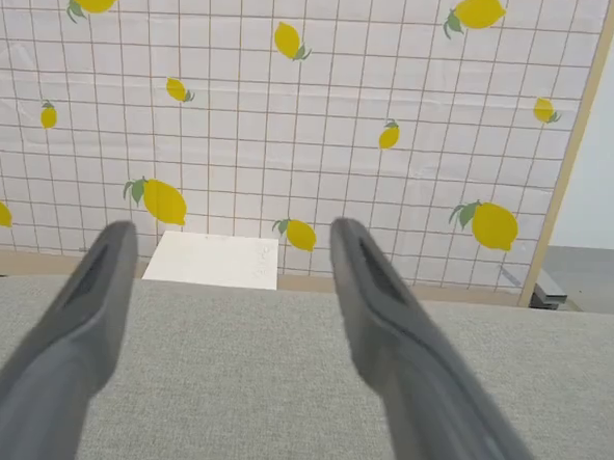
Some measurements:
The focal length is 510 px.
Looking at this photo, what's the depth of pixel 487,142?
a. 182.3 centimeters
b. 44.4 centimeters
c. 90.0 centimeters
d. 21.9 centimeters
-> c
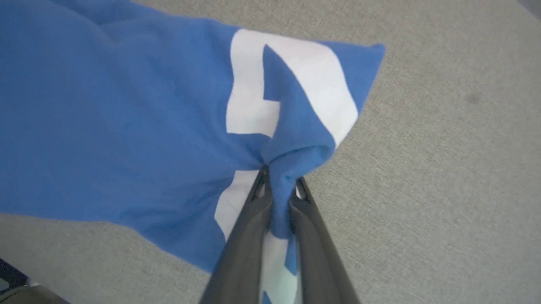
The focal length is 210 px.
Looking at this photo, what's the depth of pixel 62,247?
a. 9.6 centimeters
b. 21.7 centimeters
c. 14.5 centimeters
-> c
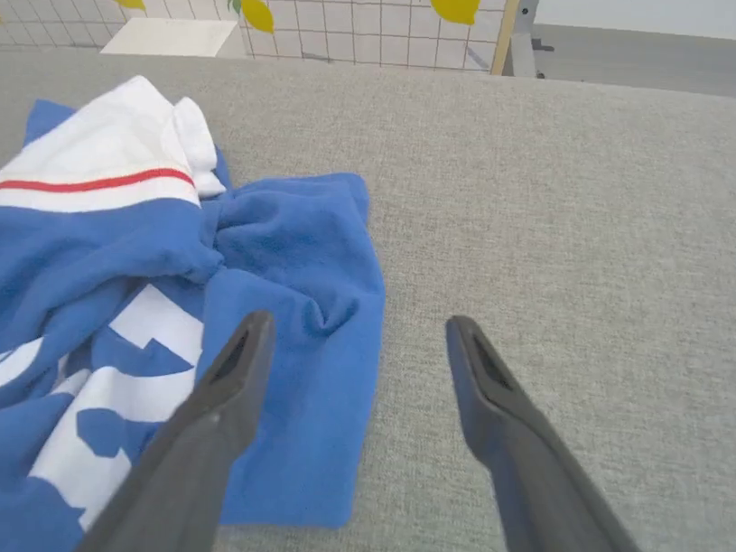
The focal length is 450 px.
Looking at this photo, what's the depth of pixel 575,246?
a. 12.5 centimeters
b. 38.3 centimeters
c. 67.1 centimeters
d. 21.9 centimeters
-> d
